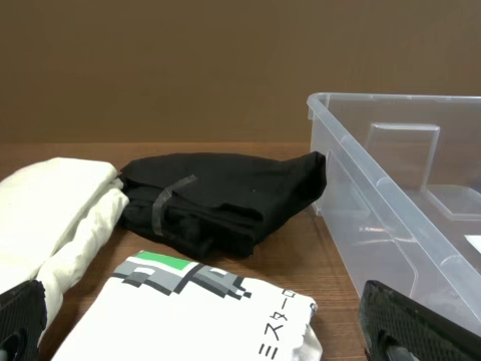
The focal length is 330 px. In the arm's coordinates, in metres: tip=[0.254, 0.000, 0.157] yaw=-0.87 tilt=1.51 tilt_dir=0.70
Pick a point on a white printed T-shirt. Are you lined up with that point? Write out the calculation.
White printed T-shirt: at (204, 311)
Spot straight below the gripper: below the picture
Offset right in the picture ≈ 0.002 m
Offset up in the picture ≈ 0.104 m
Picture right, in the arm's axes = (cos(yaw), sin(yaw)) = (cos(-0.87), sin(-0.87)) = (0.645, -0.764)
Picture up, in the arm's axes = (-sin(yaw), cos(yaw)) = (0.764, 0.645)
Move = offset right × picture right + offset up × picture up = 0.002 × (0.645, -0.764) + 0.104 × (0.764, 0.645) = (0.081, 0.066) m
New position = tip + move = (0.254, 0.000) + (0.081, 0.066) = (0.335, 0.066) m
Distance to move = √(0.081² + 0.066²) = 0.104 m
Lined up (within 0.02 m)? 0.104 ≥ 0.02, so no
